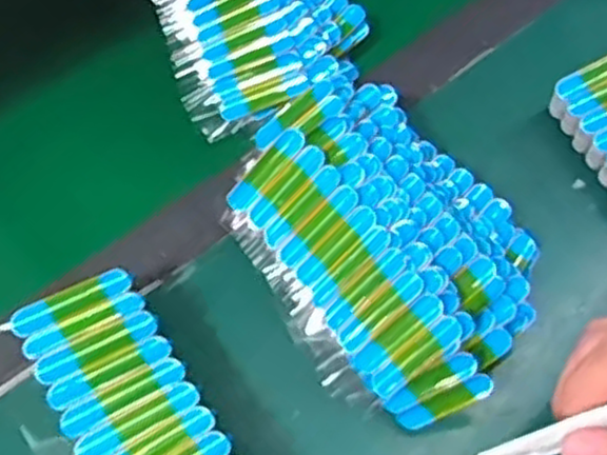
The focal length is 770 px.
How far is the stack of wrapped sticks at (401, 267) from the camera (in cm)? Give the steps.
Endpoints: (255, 146), (494, 387)
Real span: about 20.6 cm
Span in pixels = sqrt((494 - 255)^2 + (387 - 146)^2) = 339 px
Depth = focal length * real span / span in pixels = 770 * 20.6 / 339 = 46.8 cm
